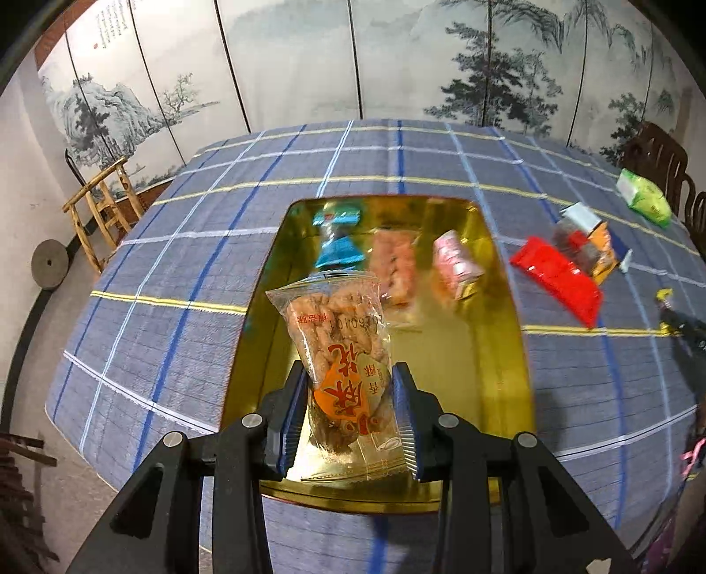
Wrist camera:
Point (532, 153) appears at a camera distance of 39.0 cm.
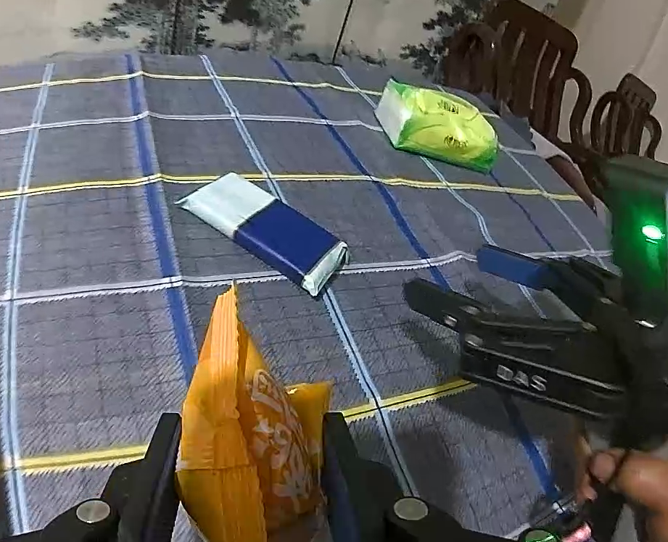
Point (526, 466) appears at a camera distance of 26.3 cm.
